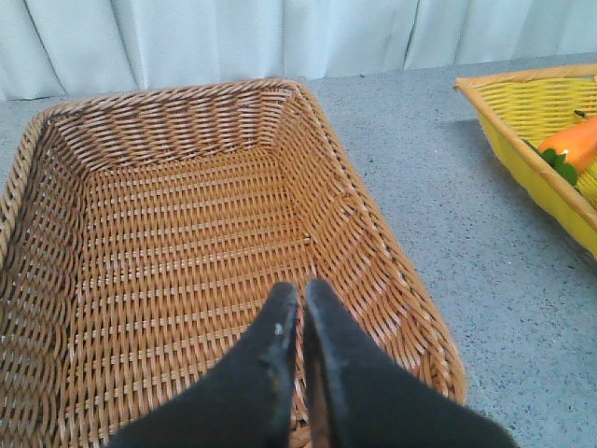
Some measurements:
Quick one: depth of the surface at (217, 336) in inches? Digits only.
Answer:
11
From the viewpoint of this shot, is the surface at (144, 172) under 10 inches away? Write 1 for yes and 0 for no.
Answer:
0
What distance separates the surface at (516, 203) from the surface at (450, 273) in inches? Digits only.
Answer:
4
How far from the camera would you say the surface at (114, 184) is in inches? Digits only.
Answer:
16
Tell me by how much the surface at (344, 50) is farther from the camera than the surface at (419, 243). Answer in inches. Digits only.
Answer:
8
